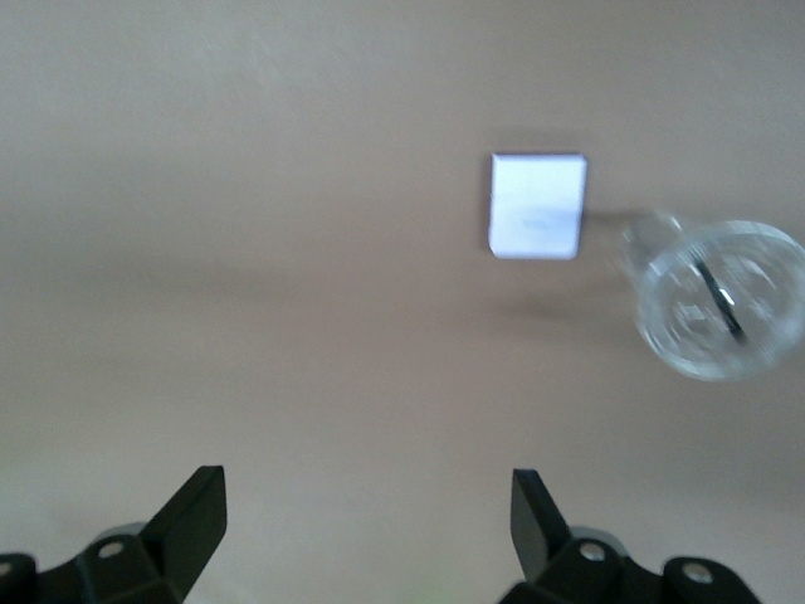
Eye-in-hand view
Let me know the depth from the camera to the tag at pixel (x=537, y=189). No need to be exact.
approx. 16 inches
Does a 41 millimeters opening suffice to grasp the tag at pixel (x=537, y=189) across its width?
no
